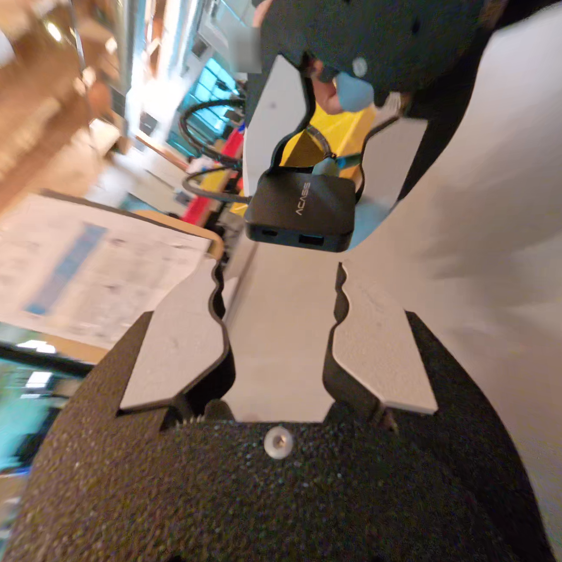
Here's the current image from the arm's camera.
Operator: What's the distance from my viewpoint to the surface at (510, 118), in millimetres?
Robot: I'd say 221 millimetres.
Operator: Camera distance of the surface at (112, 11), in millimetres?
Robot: Around 3774 millimetres.
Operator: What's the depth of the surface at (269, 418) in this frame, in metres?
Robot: It's 0.288 metres away.
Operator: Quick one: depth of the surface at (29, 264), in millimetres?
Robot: Looks like 484 millimetres.
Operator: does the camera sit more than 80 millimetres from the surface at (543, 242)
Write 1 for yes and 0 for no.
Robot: 1
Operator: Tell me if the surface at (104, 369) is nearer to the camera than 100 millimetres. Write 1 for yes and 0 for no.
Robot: 1
